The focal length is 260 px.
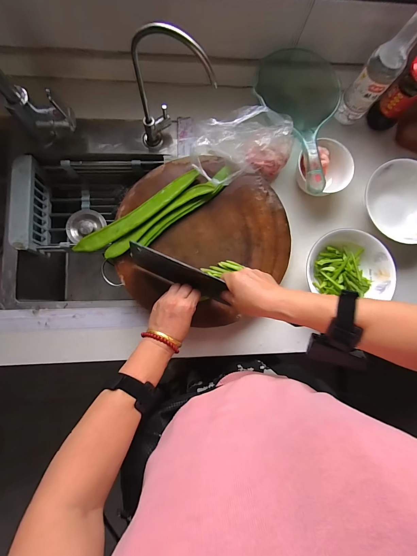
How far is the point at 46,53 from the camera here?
509 mm

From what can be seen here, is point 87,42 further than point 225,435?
Yes

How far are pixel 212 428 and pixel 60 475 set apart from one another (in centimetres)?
15.8

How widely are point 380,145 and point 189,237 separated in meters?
0.482

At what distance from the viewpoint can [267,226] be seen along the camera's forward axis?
0.518 m

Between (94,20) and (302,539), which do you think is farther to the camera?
(94,20)

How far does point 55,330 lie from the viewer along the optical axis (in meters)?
0.509

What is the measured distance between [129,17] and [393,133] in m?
0.601

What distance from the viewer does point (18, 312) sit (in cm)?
50.2

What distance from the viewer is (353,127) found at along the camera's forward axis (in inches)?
23.64

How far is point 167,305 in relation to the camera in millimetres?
409

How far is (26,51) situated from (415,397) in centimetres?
90.4

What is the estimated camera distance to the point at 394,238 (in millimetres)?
520

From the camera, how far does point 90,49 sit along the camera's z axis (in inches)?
21.06

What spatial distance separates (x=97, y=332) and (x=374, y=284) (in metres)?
0.561

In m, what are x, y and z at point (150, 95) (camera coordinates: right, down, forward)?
(-0.126, -0.394, 0.569)

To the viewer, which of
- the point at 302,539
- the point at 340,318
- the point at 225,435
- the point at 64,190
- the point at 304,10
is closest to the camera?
the point at 302,539

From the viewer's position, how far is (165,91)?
22.59 inches

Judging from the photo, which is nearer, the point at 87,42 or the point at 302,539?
the point at 302,539

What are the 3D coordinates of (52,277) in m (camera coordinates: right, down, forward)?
(-0.389, 0.000, 0.656)

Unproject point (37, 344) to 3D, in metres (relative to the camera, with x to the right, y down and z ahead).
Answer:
(-0.330, 0.128, 0.510)

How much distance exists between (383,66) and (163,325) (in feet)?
1.956

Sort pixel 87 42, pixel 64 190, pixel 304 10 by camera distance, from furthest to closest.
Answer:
pixel 64 190 → pixel 87 42 → pixel 304 10
